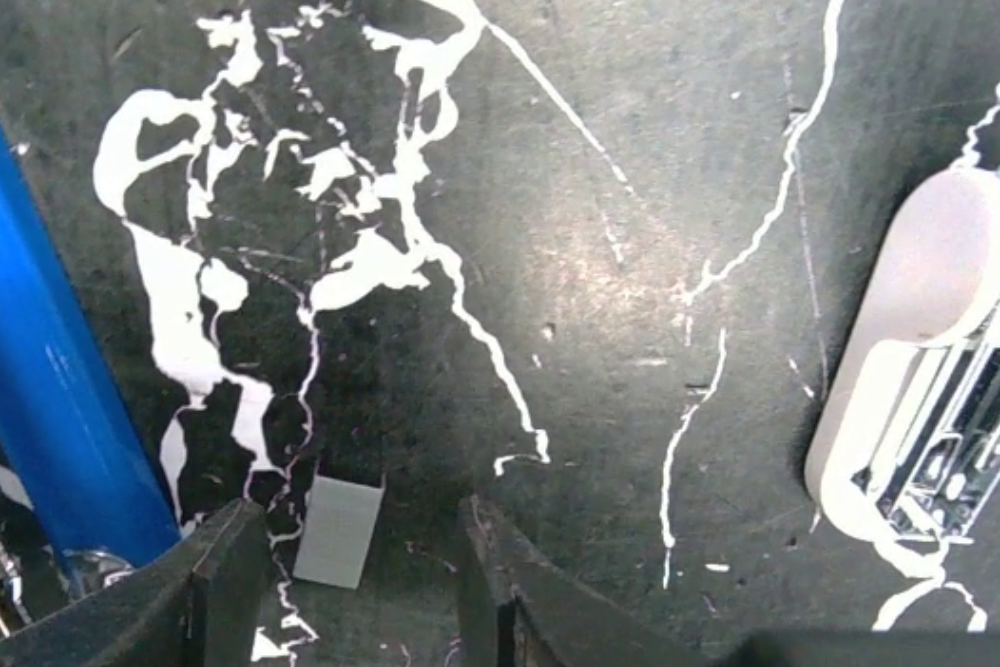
camera range to the small grey staple strip:
16 cm.
